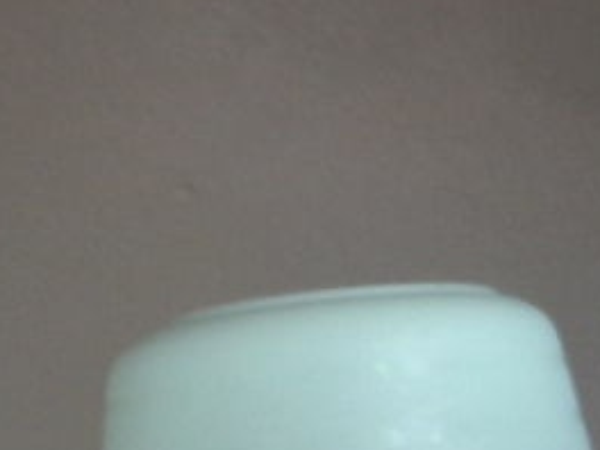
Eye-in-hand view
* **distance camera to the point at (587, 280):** 8.9 inches
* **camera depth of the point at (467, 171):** 7.7 inches
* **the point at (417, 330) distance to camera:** 3.9 inches
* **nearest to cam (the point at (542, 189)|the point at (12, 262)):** The point at (542, 189)
